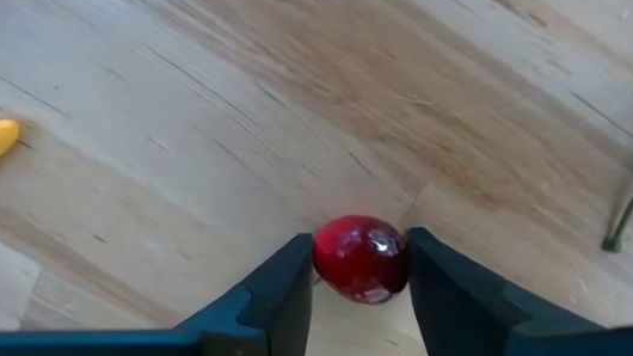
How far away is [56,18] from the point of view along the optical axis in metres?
0.094

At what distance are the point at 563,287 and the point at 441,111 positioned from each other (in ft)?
0.190

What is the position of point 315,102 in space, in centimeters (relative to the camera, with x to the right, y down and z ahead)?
(0.0, -1.8, 9.2)

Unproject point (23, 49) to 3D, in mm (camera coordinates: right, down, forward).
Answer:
(-72, -32, 98)

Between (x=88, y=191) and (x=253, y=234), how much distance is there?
4.7 centimetres

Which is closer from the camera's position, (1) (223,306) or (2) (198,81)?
(1) (223,306)

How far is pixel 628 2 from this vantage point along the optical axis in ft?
0.255

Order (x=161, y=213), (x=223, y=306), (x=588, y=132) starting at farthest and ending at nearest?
(x=161, y=213), (x=588, y=132), (x=223, y=306)

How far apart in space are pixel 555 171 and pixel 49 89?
0.416ft

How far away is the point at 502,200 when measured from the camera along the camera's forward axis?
94 mm

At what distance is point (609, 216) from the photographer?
0.092 m

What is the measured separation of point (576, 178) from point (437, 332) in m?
0.049

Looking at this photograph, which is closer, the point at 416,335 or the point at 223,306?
the point at 223,306

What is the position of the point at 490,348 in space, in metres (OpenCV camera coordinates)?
(0.028, 0.028, 0.062)

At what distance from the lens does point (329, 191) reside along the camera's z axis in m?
0.099

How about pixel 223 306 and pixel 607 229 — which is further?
pixel 607 229

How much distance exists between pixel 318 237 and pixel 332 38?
4.7 centimetres

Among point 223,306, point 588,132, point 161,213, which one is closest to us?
point 223,306

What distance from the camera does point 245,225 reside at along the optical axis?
0.344 ft

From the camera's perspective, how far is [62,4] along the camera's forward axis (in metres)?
0.093

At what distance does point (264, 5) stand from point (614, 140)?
0.280 ft

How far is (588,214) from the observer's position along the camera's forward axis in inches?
3.64

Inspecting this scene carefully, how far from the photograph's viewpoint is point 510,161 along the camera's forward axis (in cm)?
9.1
